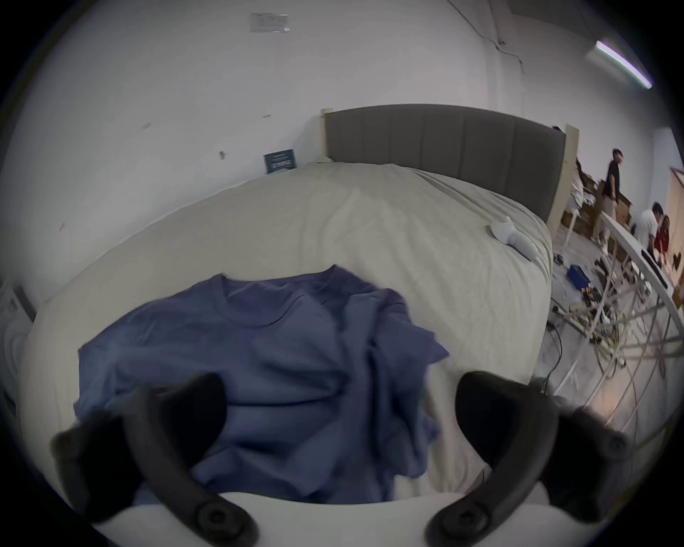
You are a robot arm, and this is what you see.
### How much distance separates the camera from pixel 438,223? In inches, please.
Its depth is about 16.2 in.

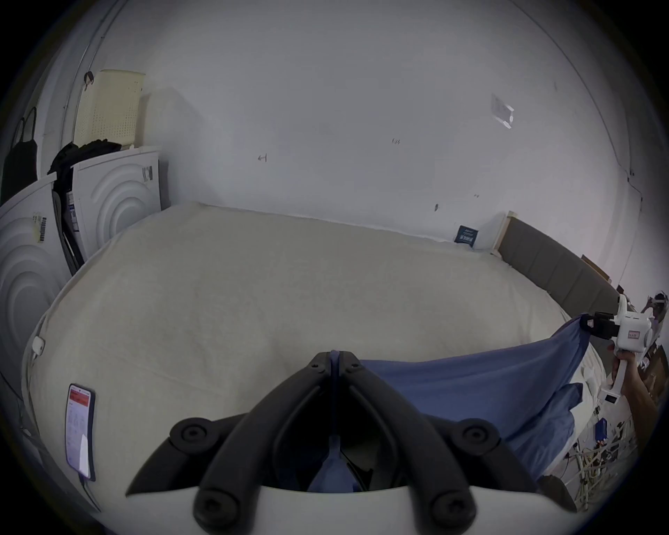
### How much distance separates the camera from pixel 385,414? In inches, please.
Its depth is about 2.2 in.

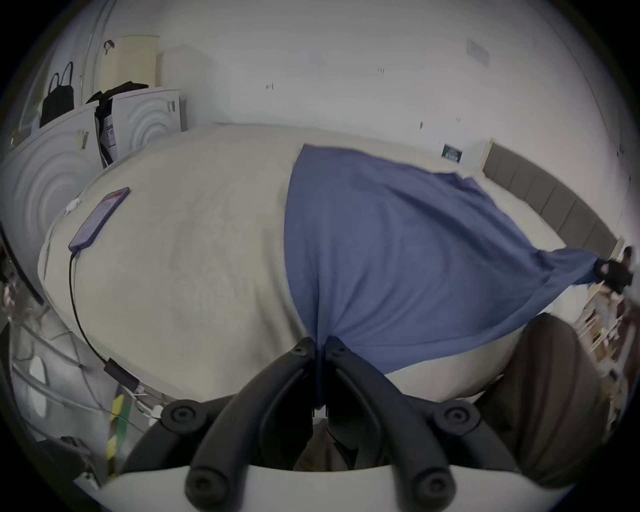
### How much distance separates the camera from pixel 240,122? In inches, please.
Its depth is about 38.0 in.

